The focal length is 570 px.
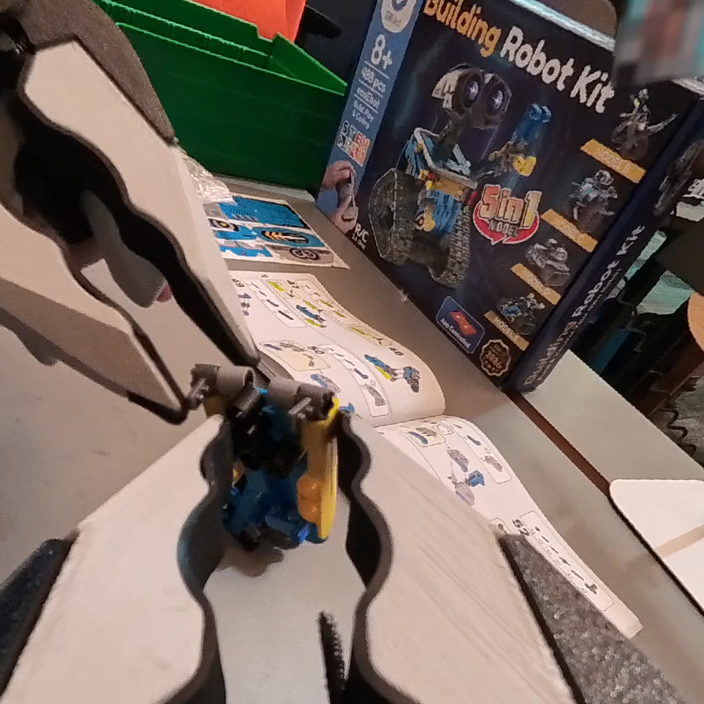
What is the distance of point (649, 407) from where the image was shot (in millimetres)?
2201

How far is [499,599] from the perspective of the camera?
3.09 inches

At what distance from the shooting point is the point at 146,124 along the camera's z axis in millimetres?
172

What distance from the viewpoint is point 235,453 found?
5.62 inches

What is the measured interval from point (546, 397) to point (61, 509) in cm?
42.9

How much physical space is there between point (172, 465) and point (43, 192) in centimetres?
11.9

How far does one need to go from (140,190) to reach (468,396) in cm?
35.7

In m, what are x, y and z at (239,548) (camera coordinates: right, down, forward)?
(-0.054, 0.094, 0.251)

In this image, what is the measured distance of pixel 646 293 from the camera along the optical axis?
2.122m

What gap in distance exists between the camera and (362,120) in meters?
0.620

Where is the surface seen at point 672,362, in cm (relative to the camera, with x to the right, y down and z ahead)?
(111.3, 8.0, 219.8)

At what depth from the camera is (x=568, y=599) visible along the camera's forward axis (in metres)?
0.079

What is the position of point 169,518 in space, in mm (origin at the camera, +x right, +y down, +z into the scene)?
(-31, 29, 90)

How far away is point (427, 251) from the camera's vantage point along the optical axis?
563 millimetres

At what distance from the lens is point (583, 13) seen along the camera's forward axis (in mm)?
1954
